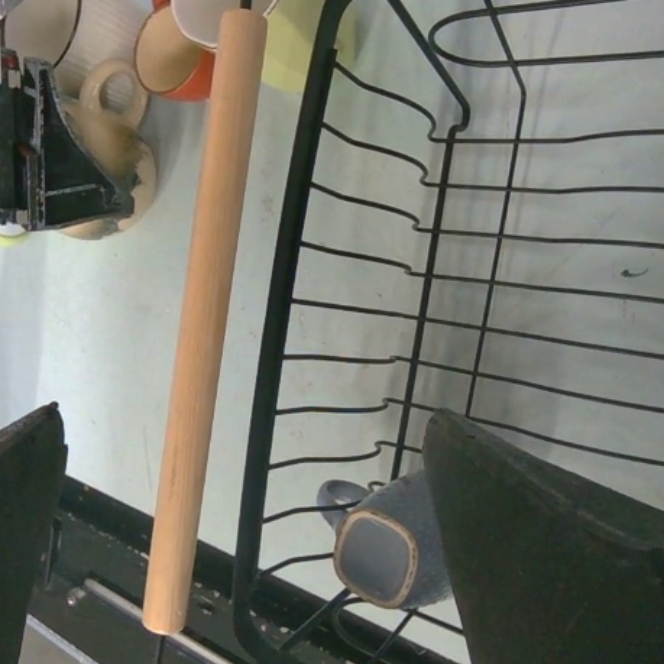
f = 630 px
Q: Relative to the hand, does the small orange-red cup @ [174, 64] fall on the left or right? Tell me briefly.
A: My answer: left.
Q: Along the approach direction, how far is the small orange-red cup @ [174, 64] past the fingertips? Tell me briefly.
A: 37.1 cm ahead.
